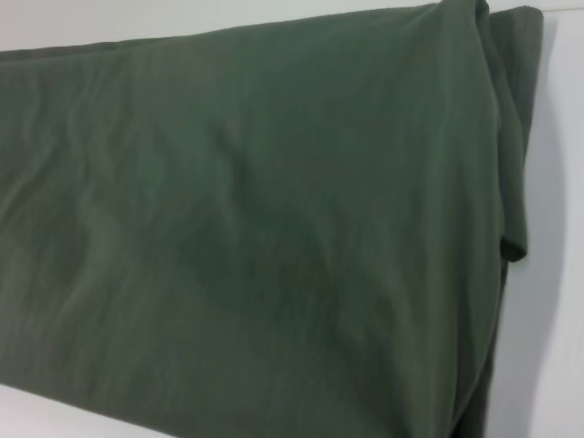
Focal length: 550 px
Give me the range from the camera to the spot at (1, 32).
Approx. 0.470 m.
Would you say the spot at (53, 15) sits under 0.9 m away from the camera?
Yes.
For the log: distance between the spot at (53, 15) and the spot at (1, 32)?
Approx. 0.052 m.
